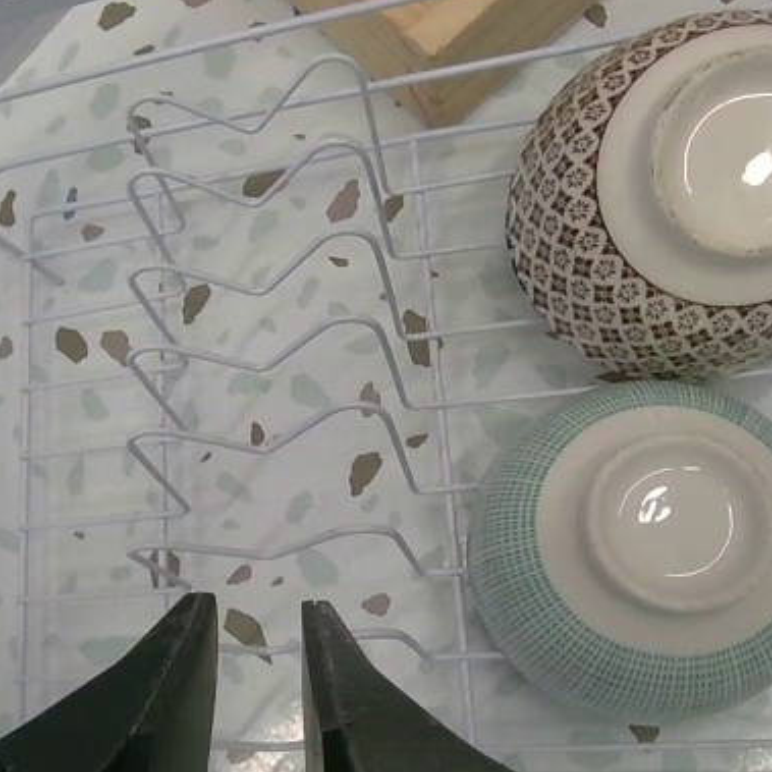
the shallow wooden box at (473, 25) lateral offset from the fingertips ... 7 centimetres to the right
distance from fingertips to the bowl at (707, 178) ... 17 centimetres
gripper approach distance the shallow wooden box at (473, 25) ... 23 centimetres
